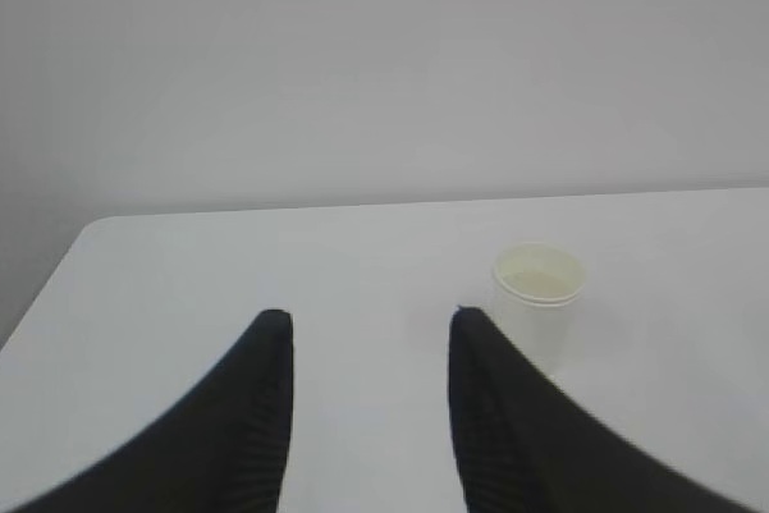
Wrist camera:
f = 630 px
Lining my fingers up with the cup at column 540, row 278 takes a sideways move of 5.7 in right.
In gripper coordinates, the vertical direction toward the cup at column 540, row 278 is down.
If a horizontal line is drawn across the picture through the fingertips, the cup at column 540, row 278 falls above it.
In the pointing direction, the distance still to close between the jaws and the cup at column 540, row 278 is 14.0 in.
